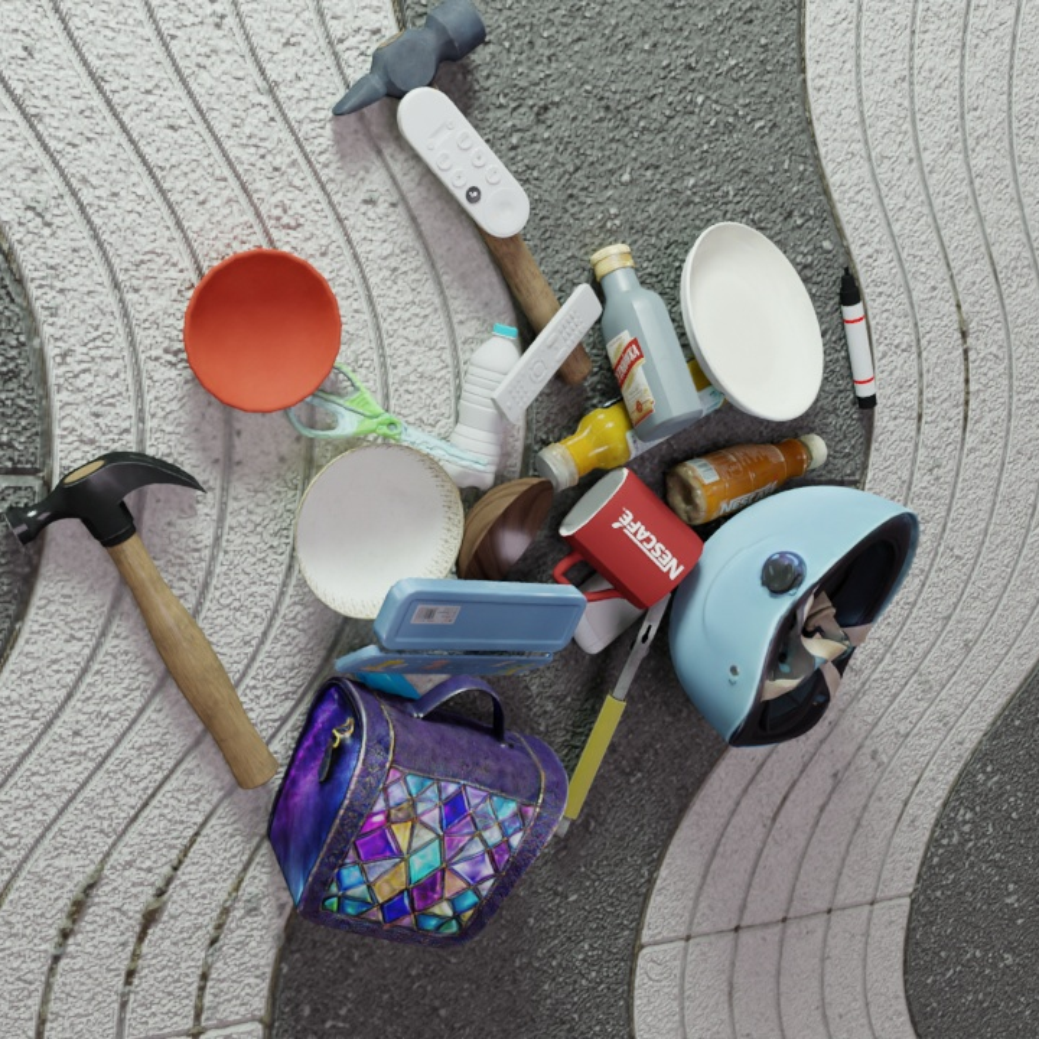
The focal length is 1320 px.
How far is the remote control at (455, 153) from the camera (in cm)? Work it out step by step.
Opposite edges: (407, 93), (520, 232)
Physical span parallel to the image plane ~ 13.7 cm
Apparent span = sqrt((520 - 407)**2 + (232 - 93)**2) = 179 px
Distance = focal length * physical span / apparent span = 1320 * 13.7 / 179 = 101.0 cm
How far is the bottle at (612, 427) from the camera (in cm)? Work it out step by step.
Opposite edges: (541, 477), (707, 378)
Physical span parallel to the image plane ~ 17.0 cm
Apparent span = sqrt((707 - 541)**2 + (477 - 378)**2) = 193 px
Distance = focal length * physical span / apparent span = 1320 * 17.0 / 193 = 116.3 cm
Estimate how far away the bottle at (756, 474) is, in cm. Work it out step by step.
Opposite edges: (668, 503), (825, 443)
Physical span parallel to the image plane ~ 15.8 cm
Apparent span = sqrt((825 - 668)**2 + (503 - 443)**2) = 168 px
Distance = focal length * physical span / apparent span = 1320 * 15.8 / 168 = 124.1 cm
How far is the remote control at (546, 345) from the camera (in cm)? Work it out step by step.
Opposite edges: (594, 293), (502, 413)
Physical span parallel to the image plane ~ 12.4 cm
Apparent span = sqrt((594 - 502)**2 + (413 - 293)**2) = 151 px
Distance = focal length * physical span / apparent span = 1320 * 12.4 / 151 = 108.4 cm
